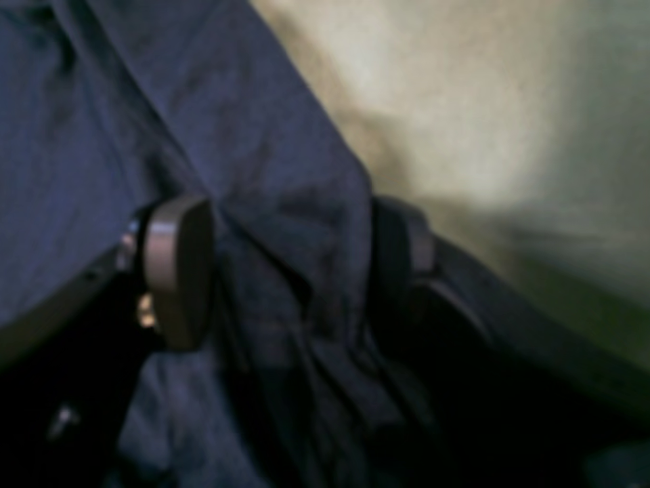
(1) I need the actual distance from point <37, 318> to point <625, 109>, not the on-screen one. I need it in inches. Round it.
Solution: 5 inches
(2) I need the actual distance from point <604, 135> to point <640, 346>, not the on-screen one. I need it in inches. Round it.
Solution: 2 inches
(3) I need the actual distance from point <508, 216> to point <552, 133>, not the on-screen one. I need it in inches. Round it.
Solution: 1 inch
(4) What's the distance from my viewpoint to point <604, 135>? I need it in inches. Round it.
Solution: 4 inches
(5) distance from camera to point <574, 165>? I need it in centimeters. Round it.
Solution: 10 centimeters
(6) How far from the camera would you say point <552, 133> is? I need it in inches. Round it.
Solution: 4 inches
